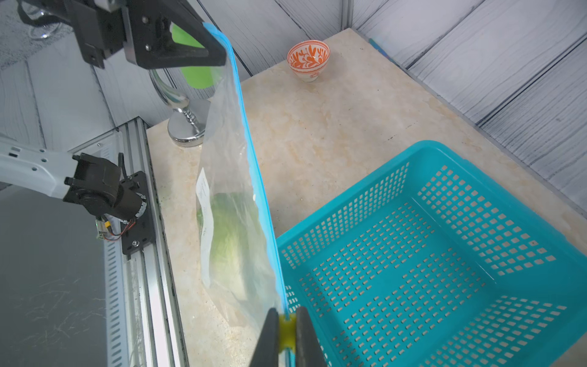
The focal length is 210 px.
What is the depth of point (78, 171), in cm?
35.6
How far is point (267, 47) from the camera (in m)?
0.64
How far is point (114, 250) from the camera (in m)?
0.46
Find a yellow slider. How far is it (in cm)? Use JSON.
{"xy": [286, 329], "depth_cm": 8.6}
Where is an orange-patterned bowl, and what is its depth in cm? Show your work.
Position in the image: (308, 60)
Edge pixels: (296, 74), (320, 41)
Apparent size = sqrt((320 - 296)^2 + (74 - 41)^2) = 41 px
Physical size: about 10.6 cm
Distance = focal length * physical size / apparent size = 210 * 10.6 / 41 = 54.3 cm
